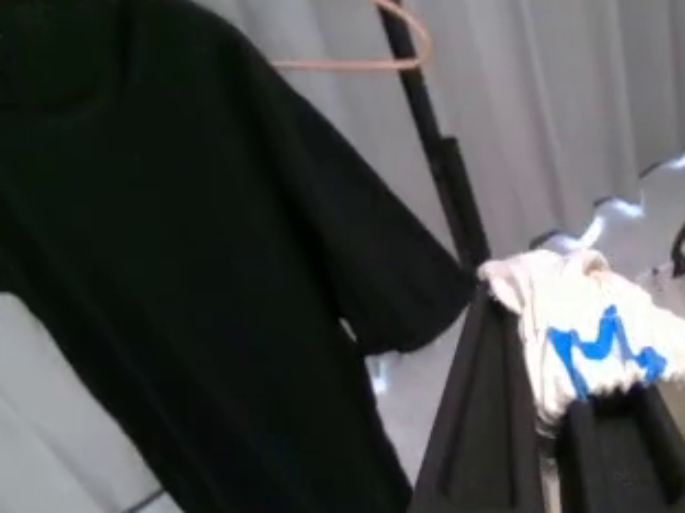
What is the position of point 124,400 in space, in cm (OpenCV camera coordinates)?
(-21.1, 14.3, 74.3)

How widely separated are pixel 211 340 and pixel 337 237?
0.194m

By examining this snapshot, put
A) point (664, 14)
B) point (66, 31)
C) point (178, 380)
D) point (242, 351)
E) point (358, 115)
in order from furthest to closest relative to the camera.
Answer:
point (664, 14)
point (358, 115)
point (178, 380)
point (242, 351)
point (66, 31)

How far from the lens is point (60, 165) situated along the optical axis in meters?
0.553

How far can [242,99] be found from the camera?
457 mm

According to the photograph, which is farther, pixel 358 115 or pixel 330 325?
pixel 358 115

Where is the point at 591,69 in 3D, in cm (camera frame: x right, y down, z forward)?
(53.7, -40.8, 150.8)

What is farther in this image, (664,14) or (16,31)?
(664,14)

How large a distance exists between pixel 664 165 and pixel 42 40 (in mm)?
1669

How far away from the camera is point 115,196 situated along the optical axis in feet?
1.815

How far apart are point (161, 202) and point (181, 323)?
0.439 ft

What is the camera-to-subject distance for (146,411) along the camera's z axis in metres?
0.744

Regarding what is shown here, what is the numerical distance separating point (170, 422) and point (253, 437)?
0.290 feet

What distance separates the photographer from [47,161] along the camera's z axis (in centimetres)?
55.7

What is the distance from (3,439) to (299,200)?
1.122 meters

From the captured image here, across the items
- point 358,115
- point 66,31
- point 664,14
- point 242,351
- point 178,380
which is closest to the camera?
point 66,31

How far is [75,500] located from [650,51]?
5.066 ft

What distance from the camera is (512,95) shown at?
1.455 metres

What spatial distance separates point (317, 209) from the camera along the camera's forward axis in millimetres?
477

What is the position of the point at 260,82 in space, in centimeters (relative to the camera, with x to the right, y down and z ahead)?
(-4.7, -10.4, 45.2)

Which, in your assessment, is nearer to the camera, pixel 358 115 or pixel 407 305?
pixel 407 305

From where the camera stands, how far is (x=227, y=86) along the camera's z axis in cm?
45.3

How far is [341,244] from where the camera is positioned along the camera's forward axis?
48.5cm
